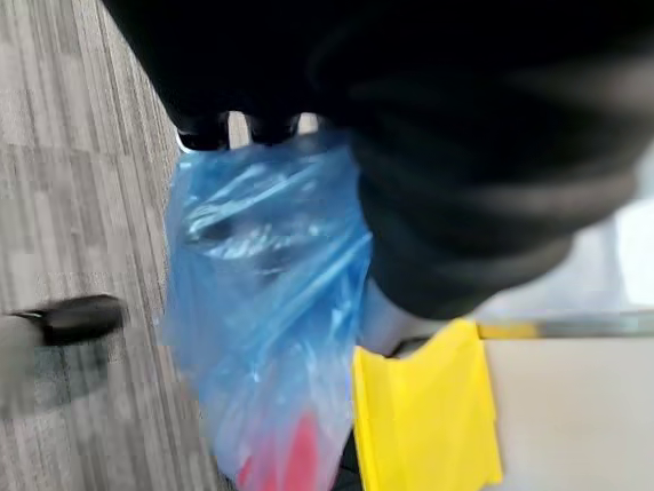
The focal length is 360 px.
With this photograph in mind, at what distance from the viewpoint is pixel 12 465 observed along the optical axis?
456 mm

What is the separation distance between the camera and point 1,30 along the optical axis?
21.94 inches

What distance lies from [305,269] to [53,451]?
608mm

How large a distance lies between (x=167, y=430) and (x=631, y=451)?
2.382 ft

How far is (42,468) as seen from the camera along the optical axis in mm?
476

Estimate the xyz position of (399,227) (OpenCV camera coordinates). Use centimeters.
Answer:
(1.3, -0.3, 6.4)

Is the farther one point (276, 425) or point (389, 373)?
point (389, 373)

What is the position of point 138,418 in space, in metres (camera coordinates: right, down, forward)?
(-0.302, 0.278, 0.562)

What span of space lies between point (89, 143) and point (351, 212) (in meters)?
0.650

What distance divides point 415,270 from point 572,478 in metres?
0.734

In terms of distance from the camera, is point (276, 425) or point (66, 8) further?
point (66, 8)

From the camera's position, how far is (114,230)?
0.600 m

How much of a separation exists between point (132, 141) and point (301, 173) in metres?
0.642

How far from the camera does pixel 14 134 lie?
0.543 metres

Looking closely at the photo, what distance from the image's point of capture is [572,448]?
55.5 cm

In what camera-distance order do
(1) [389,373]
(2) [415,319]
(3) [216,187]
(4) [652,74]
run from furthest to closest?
(1) [389,373], (3) [216,187], (2) [415,319], (4) [652,74]

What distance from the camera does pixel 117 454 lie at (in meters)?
0.534

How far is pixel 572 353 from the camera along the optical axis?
549 millimetres

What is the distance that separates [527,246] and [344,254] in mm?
54

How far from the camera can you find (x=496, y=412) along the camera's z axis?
2.092ft

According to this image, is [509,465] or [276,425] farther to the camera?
[509,465]

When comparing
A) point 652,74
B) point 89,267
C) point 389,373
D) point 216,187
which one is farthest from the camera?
point 89,267

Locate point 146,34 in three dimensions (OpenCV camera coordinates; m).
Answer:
(-0.034, -0.040, 0.073)
